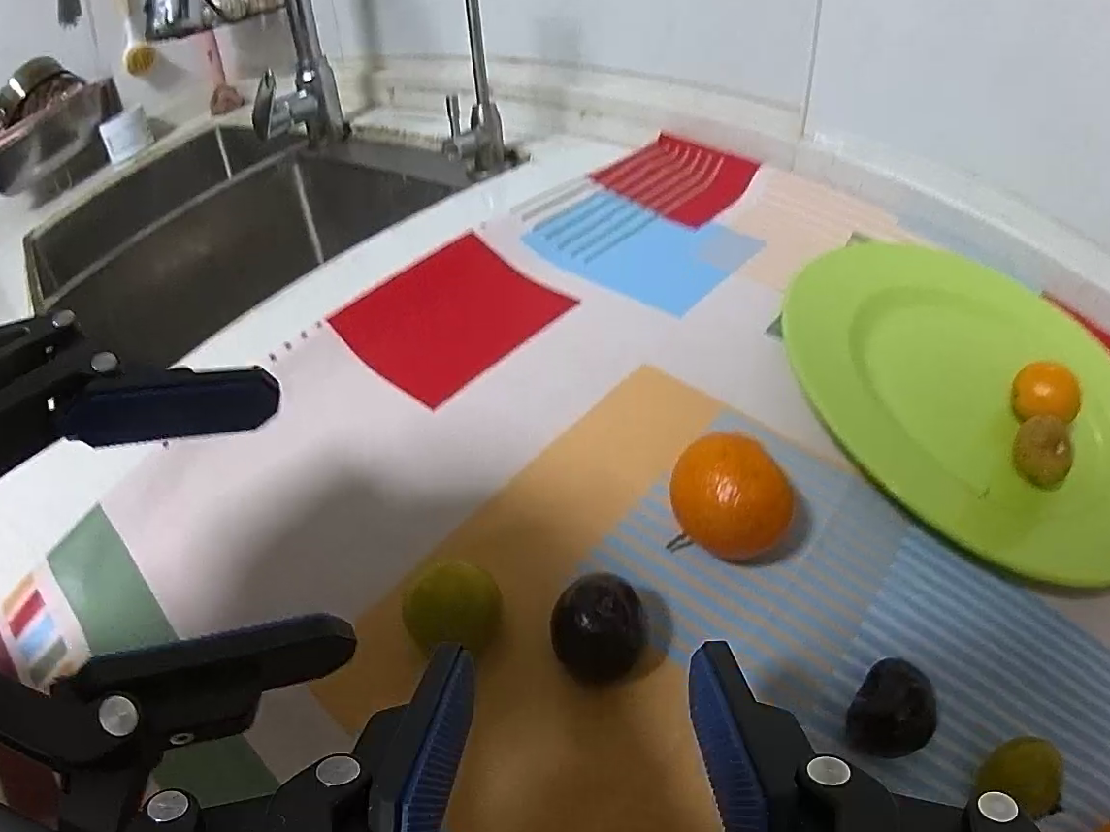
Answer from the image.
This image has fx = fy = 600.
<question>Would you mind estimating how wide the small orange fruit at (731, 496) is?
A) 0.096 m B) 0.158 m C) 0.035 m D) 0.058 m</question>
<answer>C)</answer>
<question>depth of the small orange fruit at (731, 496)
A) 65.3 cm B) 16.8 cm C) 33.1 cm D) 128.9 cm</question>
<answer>B)</answer>
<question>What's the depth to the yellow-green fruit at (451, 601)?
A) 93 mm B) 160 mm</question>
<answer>B)</answer>
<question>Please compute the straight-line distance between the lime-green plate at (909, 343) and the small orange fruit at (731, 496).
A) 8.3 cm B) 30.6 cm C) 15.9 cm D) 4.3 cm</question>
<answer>C)</answer>
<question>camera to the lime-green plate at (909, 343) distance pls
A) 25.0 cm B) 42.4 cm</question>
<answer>A)</answer>
